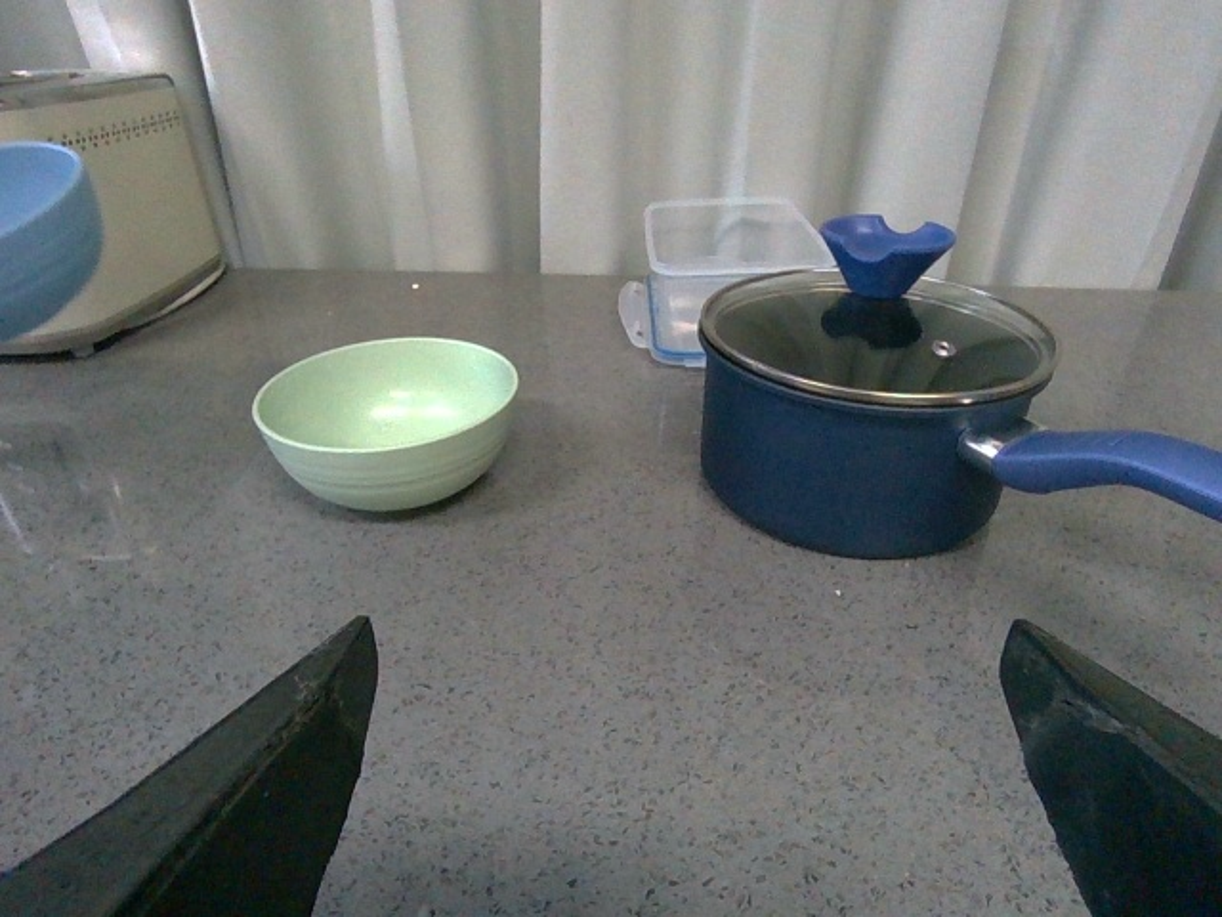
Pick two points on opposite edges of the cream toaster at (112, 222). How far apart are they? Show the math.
True size ≈ 19.9 cm
Edge pixels: (112, 73), (112, 335)
Size in the image = 335 − 73 = 262 px
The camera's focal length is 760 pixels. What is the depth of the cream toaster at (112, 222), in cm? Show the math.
Distance from the camera = focal length × true size ÷ size in the image = 760 × 19.9 ÷ 262 = 57.7 cm
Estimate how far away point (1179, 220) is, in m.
0.68
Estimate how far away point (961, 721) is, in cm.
27.4
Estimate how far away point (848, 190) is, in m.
0.70
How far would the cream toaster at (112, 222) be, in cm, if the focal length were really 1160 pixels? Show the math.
Distance from the camera = focal length × true size ÷ size in the image = 1160 × 19.9 ÷ 262 = 88.1 cm
